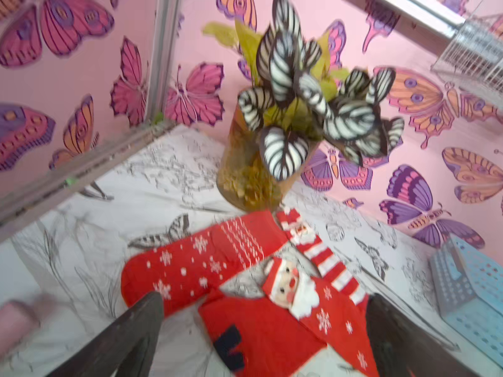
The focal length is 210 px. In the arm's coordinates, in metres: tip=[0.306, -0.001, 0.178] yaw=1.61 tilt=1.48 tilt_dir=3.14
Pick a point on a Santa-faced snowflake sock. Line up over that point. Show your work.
Santa-faced snowflake sock: pixel (190, 266)
Spot straight below the gripper: below the image
Gap right in the image ≈ -0.033 m
Gap up in the image ≈ 0.122 m
Image right, in the arm's axes = (cos(yaw), sin(yaw)) = (cos(1.61), sin(1.61)) = (-0.039, 0.999)
Image up, in the arm's axes = (-sin(yaw), cos(yaw)) = (-0.999, -0.039)
Move = gap right × image right + gap up × image up = -0.033 × (-0.039, 0.999) + 0.122 × (-0.999, -0.039) = (-0.121, -0.038) m
New position = tip + move = (0.306, -0.001) + (-0.121, -0.038) = (0.185, -0.039) m
Length of the move = √((-0.121)² + (-0.038)²) = 0.127 m
Lined up before the move (within 0.02 m)? 0.127 ≥ 0.02, so no
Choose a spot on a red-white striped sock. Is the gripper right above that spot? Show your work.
Red-white striped sock: pixel (333, 270)
Spot straight below the gripper: below the image
Gap right in the image ≈ 0.190 m
Gap up in the image ≈ 0.174 m
Image right, in the arm's axes = (cos(yaw), sin(yaw)) = (cos(1.61), sin(1.61)) = (-0.039, 0.999)
Image up, in the arm's axes = (-sin(yaw), cos(yaw)) = (-0.999, -0.039)
Move = gap right × image right + gap up × image up = 0.190 × (-0.039, 0.999) + 0.174 × (-0.999, -0.039) = (-0.181, 0.183) m
New position = tip + move = (0.306, -0.001) + (-0.181, 0.183) = (0.125, 0.182) m
Length of the move = √((-0.181)² + 0.183²) = 0.257 m
Lined up (within 0.02 m)? 0.257 ≥ 0.02, so no
